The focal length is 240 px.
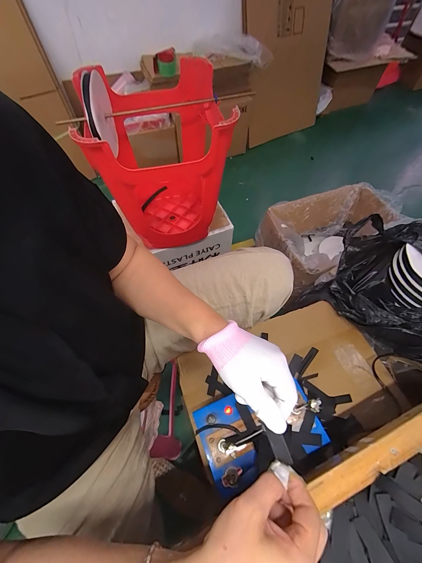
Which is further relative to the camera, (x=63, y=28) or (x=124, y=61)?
(x=124, y=61)

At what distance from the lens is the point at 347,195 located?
1.07m

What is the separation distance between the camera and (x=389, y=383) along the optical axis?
1.692 ft

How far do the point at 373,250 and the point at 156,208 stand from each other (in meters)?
0.77

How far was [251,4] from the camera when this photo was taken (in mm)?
1295

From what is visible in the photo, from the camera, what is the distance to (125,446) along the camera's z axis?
41.2 cm

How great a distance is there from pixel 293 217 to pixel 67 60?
56.78 inches

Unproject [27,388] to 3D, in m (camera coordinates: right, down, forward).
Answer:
(-0.141, 0.081, 0.187)

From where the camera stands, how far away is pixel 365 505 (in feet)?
0.89

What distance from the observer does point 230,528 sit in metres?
0.19

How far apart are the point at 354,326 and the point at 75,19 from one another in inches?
71.08

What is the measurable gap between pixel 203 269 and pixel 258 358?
0.790 feet

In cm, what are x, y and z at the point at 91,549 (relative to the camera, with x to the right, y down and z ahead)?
(-10.9, 24.4, 22.3)

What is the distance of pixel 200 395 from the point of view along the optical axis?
502 mm

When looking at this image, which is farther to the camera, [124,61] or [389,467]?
[124,61]

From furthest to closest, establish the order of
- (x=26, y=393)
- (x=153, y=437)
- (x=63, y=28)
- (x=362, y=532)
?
(x=63, y=28) > (x=153, y=437) > (x=362, y=532) > (x=26, y=393)

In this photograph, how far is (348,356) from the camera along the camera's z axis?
0.54m

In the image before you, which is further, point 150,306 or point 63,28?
point 63,28

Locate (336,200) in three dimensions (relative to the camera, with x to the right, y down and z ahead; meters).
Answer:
(0.547, -0.352, 1.067)

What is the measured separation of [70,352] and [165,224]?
2.608ft

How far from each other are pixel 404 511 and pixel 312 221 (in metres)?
0.98

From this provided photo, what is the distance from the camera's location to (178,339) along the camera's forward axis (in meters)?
0.48

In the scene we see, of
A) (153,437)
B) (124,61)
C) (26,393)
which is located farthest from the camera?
(124,61)
